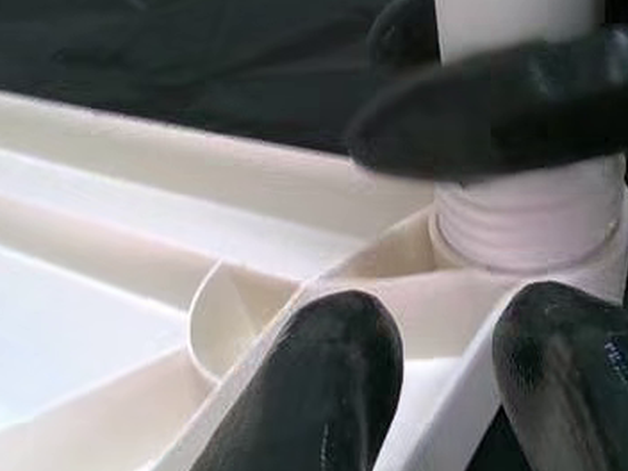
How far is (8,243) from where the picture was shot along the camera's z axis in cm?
30.2

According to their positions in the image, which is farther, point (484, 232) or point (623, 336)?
point (484, 232)

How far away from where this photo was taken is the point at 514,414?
87mm

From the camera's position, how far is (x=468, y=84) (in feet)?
0.467

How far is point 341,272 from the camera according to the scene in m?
0.196

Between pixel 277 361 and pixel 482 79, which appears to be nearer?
pixel 277 361

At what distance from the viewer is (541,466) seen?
7.5cm

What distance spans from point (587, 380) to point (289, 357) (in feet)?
0.100

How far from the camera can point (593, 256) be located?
17.6 cm

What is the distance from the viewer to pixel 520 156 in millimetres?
141

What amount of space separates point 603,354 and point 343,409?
2.6 centimetres

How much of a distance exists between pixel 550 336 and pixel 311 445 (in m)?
0.030

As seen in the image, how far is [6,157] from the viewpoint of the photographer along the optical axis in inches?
14.24

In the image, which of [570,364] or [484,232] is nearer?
[570,364]

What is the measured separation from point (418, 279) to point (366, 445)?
0.116 metres

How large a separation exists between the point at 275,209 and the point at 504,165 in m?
0.118

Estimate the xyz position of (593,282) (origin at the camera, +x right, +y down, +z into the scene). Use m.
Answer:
(0.070, 0.012, 0.176)

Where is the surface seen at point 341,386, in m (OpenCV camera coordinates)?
(0.003, 0.015, 0.073)

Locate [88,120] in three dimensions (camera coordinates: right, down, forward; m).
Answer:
(-0.091, -0.046, 0.307)

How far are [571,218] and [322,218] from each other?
3.55 inches

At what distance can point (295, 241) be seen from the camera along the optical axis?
0.241 metres
